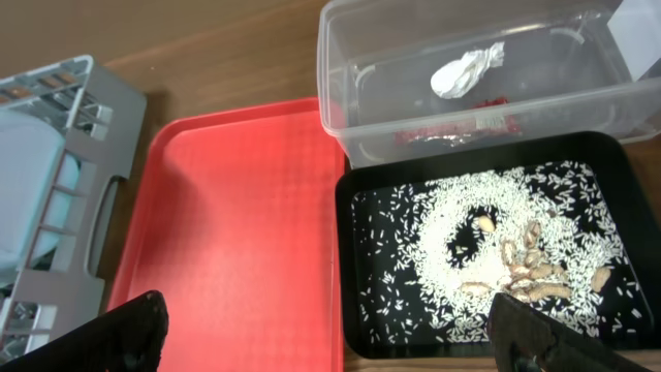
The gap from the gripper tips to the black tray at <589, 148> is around 0.353 m.
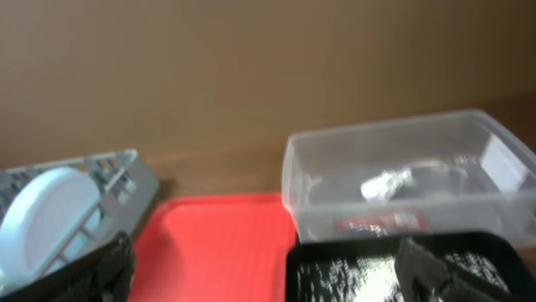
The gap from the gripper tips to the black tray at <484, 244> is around 0.381 m.
